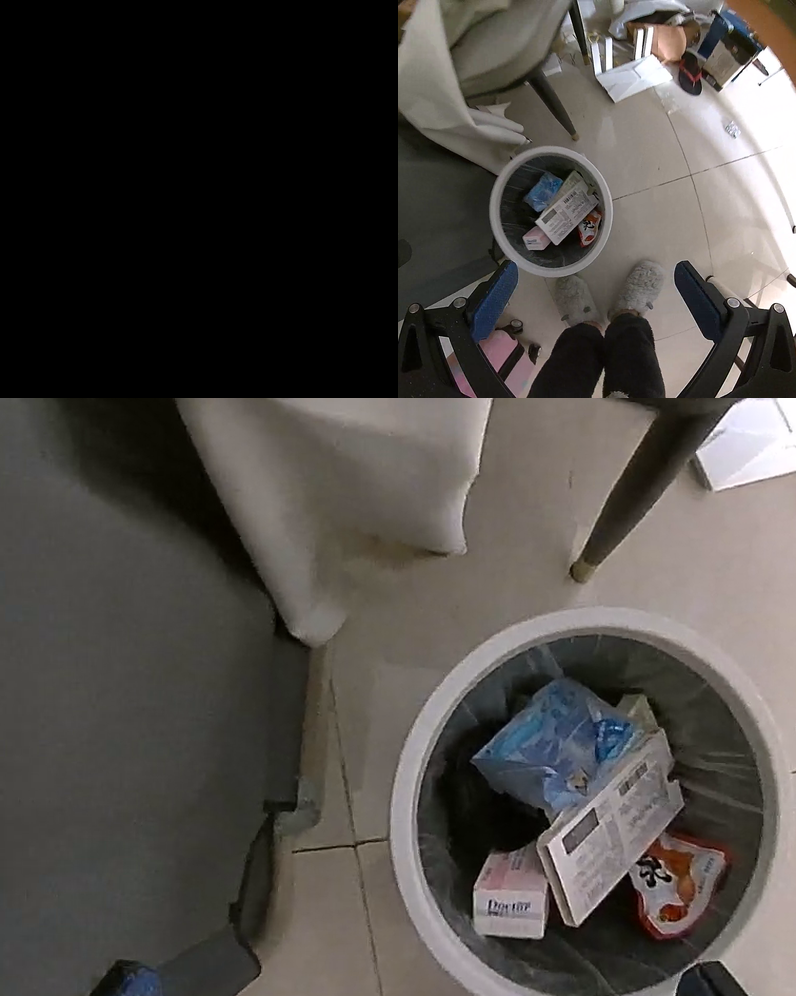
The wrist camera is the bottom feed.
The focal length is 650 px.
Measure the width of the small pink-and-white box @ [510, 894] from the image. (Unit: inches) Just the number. 1.9
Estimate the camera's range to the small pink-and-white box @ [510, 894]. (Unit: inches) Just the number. 15.5
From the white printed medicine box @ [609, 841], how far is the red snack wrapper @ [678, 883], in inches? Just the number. 2.8
